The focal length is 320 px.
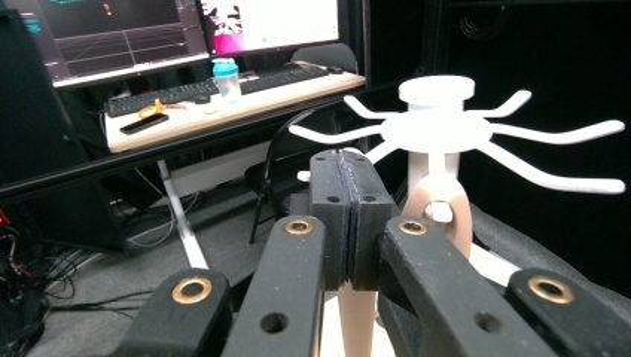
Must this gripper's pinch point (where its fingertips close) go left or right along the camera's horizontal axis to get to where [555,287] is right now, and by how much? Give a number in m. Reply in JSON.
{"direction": "right", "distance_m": 0.034}

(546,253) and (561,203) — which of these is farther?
(546,253)

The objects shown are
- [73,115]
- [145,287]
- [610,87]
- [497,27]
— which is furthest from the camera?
[145,287]

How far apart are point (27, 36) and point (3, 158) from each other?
0.514 metres

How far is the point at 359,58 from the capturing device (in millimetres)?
1802

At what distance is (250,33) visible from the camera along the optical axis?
142.5cm

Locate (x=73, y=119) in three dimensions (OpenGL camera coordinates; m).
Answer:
(-0.933, 0.228, -1.237)

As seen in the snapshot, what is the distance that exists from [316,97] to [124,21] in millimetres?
775

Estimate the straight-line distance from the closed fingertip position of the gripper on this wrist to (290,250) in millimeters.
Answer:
48

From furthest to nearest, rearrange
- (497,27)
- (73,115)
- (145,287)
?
(145,287)
(73,115)
(497,27)

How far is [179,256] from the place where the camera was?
161.9 centimetres

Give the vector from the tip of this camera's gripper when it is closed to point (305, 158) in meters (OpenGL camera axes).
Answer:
(-0.053, 0.094, -1.353)

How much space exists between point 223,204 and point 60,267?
855 mm

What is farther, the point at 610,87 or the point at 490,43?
the point at 490,43

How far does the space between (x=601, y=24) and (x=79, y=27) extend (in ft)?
5.447

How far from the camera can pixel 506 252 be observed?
1382 millimetres

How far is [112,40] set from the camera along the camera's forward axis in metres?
1.211

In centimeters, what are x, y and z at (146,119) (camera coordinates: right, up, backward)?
(-59.8, 21.0, -114.1)

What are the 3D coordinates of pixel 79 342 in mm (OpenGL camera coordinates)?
(-908, -632, -1233)

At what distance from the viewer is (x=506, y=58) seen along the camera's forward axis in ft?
3.778

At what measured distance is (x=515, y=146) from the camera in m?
1.269

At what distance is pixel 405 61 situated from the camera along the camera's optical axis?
4.404 feet

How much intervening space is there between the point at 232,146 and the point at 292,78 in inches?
20.69

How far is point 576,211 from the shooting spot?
1157 mm

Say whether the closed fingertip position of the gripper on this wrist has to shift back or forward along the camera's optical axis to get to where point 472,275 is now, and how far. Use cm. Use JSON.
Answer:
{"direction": "back", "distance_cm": 5.1}

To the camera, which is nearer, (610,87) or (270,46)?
(610,87)

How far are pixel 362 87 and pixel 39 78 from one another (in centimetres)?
119.4
